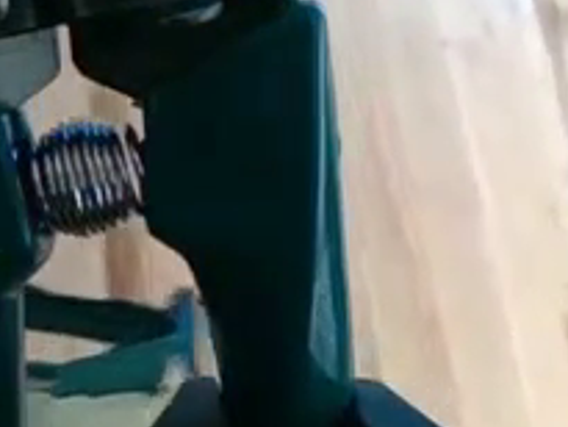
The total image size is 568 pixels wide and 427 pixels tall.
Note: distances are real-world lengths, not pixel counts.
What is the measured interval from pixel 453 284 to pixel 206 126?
0.384 metres

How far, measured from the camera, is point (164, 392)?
0.595ft

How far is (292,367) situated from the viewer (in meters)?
0.093

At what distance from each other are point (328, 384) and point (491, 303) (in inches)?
15.34

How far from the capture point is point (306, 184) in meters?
0.090

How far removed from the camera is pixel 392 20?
513 mm

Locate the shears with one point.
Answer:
[70,126]

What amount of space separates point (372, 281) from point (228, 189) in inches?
13.66

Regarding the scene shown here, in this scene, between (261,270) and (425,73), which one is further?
(425,73)

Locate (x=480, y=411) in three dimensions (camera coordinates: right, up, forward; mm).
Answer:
(94, -96, 438)

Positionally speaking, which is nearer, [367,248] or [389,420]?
[389,420]

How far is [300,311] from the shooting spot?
0.092 metres

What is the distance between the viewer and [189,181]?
0.298ft

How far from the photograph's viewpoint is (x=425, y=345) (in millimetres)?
434

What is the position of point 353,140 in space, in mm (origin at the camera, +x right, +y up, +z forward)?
(34, 36, 461)

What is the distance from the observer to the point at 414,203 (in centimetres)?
46.7
